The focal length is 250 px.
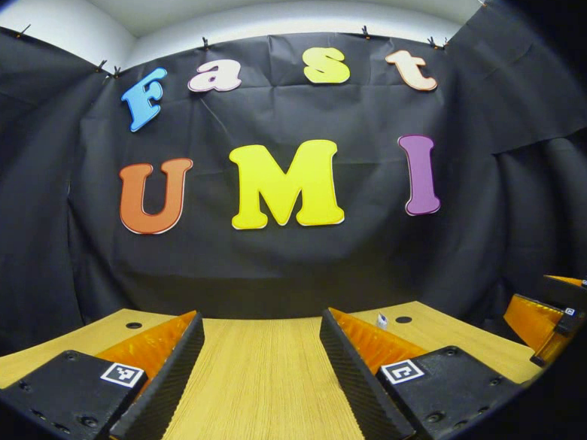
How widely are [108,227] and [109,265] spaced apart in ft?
0.376

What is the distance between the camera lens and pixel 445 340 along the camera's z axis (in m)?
0.303

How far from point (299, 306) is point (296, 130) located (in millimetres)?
438

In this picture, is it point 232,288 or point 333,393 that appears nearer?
point 333,393

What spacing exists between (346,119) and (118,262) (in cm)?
67.7

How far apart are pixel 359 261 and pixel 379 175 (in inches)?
8.17

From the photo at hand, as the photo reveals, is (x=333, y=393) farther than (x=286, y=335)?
No

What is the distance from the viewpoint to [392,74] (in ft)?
1.553

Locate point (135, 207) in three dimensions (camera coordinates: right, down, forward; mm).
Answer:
(-380, -33, 494)

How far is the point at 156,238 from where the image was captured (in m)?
0.494

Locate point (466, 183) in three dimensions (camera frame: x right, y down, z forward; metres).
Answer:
(0.417, -0.095, 0.458)

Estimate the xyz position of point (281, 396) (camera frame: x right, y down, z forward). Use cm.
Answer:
(-0.5, 24.8, 22.1)

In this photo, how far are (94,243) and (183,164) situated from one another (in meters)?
0.342

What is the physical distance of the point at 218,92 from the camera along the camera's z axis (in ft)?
1.667

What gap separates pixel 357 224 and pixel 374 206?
55 mm

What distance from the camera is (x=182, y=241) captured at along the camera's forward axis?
1.625 ft

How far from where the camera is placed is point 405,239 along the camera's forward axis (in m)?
0.488

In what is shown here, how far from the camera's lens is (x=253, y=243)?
0.500m

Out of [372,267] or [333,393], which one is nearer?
[333,393]

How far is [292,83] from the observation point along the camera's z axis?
1.673 feet

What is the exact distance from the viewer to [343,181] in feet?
1.600
